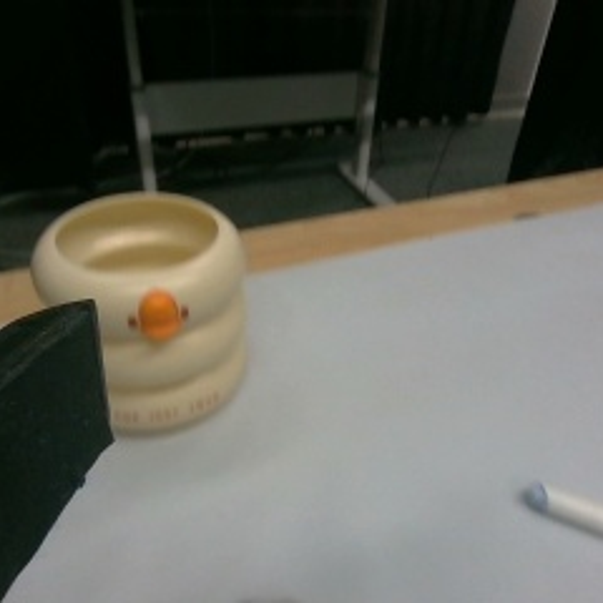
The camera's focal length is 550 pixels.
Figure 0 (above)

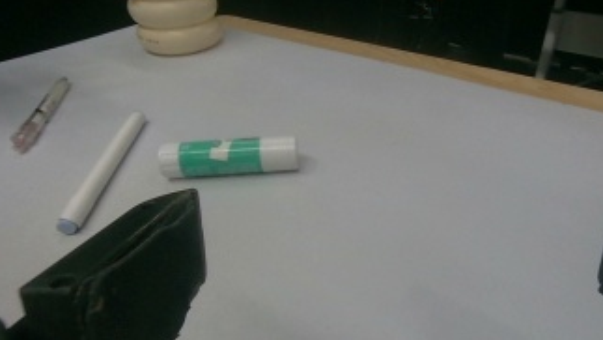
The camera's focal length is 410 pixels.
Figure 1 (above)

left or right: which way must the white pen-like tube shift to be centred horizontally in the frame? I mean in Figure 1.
right
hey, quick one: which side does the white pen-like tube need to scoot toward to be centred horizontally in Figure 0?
left
